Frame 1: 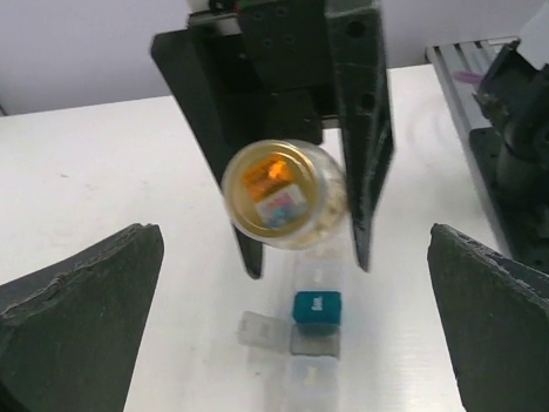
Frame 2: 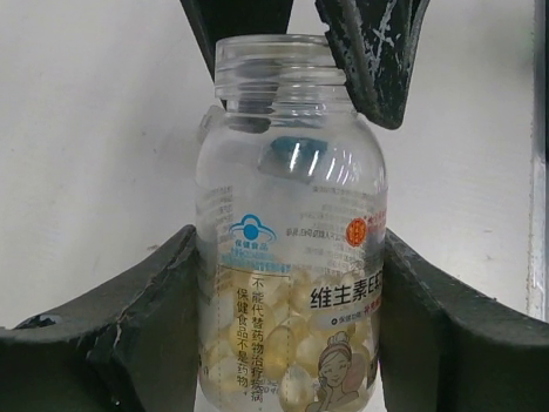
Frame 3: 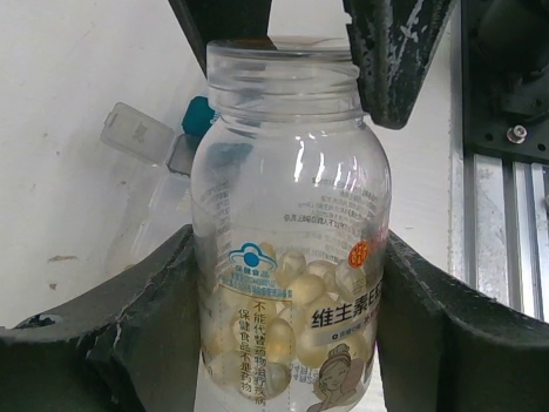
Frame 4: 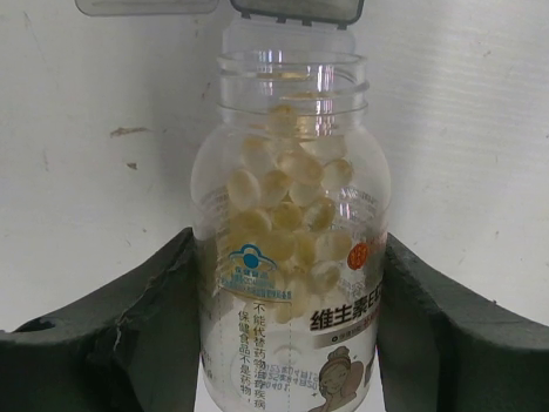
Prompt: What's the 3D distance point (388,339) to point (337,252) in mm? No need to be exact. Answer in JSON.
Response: {"answer_mm": 30}

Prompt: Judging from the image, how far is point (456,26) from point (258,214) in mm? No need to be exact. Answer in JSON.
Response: {"answer_mm": 104}

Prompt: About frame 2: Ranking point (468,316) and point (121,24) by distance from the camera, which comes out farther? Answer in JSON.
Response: {"answer": "point (121,24)"}

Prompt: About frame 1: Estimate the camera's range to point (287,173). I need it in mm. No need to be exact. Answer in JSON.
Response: {"answer_mm": 178}

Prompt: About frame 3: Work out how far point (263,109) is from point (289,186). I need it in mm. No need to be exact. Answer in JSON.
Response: {"answer_mm": 17}

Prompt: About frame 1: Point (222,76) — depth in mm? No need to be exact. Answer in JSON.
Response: {"answer_mm": 227}

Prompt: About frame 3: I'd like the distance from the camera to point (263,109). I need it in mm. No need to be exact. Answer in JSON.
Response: {"answer_mm": 95}

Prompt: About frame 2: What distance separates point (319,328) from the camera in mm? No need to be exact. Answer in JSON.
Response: {"answer_mm": 106}

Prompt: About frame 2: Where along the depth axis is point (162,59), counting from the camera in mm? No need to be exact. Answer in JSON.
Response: {"answer_mm": 354}

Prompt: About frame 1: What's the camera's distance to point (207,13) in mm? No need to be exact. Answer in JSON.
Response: {"answer_mm": 204}

